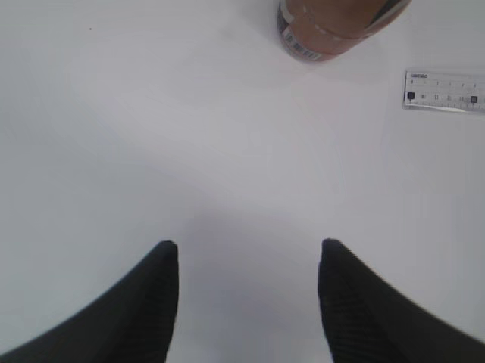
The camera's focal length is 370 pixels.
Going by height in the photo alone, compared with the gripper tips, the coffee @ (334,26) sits higher.
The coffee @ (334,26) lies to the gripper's right.
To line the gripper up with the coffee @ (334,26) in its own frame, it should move 4.5 cm right and 7.2 cm up.
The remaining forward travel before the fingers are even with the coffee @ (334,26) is 10.9 cm.
